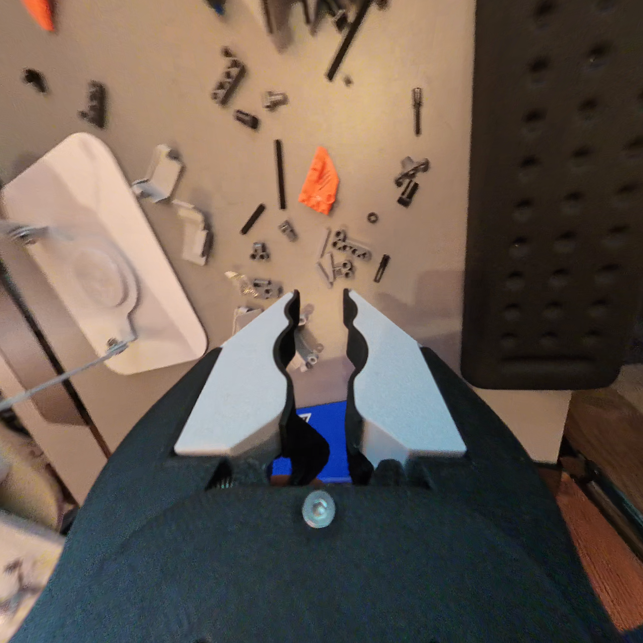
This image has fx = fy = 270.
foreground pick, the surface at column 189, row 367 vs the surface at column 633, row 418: the surface at column 189, row 367
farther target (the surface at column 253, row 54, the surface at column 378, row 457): the surface at column 253, row 54
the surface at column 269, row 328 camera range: 10 centimeters
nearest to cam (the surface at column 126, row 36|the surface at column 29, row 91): the surface at column 126, row 36
